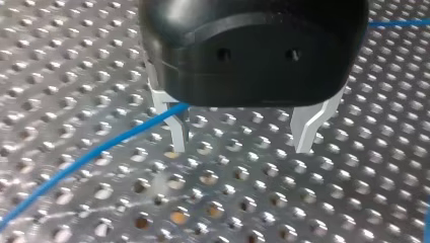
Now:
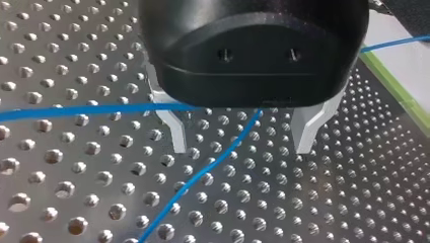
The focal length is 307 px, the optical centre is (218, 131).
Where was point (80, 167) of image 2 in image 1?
[417, 93]
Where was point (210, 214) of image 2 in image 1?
out of view
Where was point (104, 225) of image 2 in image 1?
out of view
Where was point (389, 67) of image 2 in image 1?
out of view
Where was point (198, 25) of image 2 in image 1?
moved
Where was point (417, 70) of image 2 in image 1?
out of view
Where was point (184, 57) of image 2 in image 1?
on the gripper
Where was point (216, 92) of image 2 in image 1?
on the gripper
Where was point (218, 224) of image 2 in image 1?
out of view
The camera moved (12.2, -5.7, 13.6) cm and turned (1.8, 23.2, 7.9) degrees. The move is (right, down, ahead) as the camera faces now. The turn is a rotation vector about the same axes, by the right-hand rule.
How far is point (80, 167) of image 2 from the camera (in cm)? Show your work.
Same point in image 1: (417, 93)
Lens distortion: small
Corrected for the turn = (417, 93) rotated by (-1.8, -23.2, -7.9) degrees = (266, 93)
Shift in x = 266 - 80 = 186 px
Pixels from centre = 266 - 218 = 48 px
Depth = (focal length · move right - pixels from centre · move ahead) / shift = (307 · 12.2 - 48 · 13.6) / 186 = (3745.4 - 652.8) / 186 = 3092.6 / 186 = 16.6 cm
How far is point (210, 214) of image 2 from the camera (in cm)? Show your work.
Same point in image 1: out of view, so can't triangulate
Estimated depth ≈ 18.9 cm
